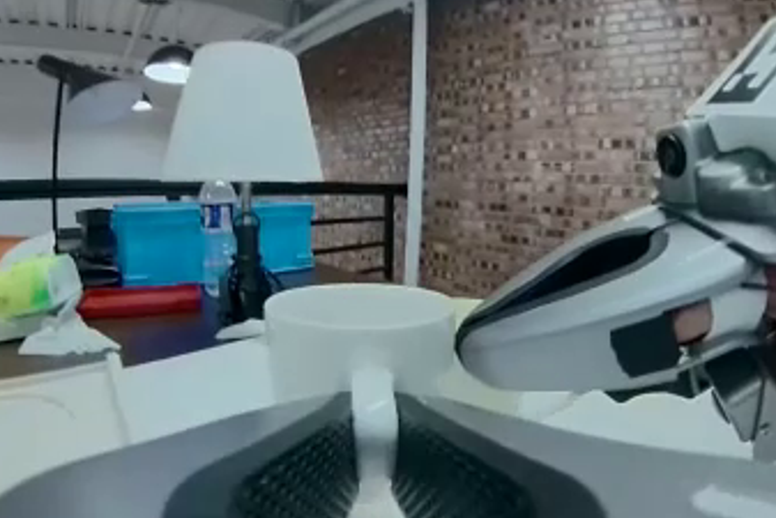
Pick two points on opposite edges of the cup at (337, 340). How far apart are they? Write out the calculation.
True size ≈ 6.9 cm
Endpoints: (268, 344), (452, 335)
Size in the image = √((452 - 268)² + (344 - 335)²) = 184 px
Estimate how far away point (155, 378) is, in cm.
28.7
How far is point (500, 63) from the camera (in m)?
1.939
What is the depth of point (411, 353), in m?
0.118
